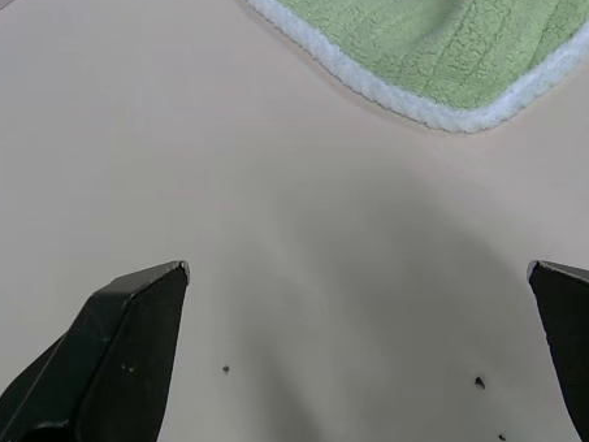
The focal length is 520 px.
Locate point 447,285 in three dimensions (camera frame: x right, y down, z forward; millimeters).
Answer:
(48, 20, 160)

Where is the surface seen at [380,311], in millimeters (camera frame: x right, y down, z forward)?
(28, 29, 164)

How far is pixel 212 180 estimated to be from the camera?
0.689 feet

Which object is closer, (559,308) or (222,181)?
(559,308)

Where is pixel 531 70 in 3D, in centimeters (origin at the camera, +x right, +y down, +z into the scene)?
(8.7, -5.5, 18.8)

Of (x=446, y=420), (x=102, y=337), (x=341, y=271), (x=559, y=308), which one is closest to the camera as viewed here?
(x=102, y=337)

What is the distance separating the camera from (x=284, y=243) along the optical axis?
186 millimetres

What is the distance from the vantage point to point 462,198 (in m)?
0.174

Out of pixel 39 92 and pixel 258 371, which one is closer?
pixel 258 371

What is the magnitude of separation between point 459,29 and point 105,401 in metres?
0.188

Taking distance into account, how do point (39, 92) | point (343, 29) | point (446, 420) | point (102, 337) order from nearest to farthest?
point (102, 337) → point (446, 420) → point (343, 29) → point (39, 92)

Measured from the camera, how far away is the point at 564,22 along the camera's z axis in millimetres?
192

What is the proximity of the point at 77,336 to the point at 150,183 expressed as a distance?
15.6 cm

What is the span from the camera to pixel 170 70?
24.6cm

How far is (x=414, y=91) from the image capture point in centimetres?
19.8

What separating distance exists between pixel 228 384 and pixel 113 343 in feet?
0.352

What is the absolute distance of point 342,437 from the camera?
0.151 meters

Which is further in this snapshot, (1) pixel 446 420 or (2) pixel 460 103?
(2) pixel 460 103

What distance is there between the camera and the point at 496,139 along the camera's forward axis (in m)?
0.180

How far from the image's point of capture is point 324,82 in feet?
0.705

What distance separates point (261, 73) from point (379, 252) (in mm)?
102
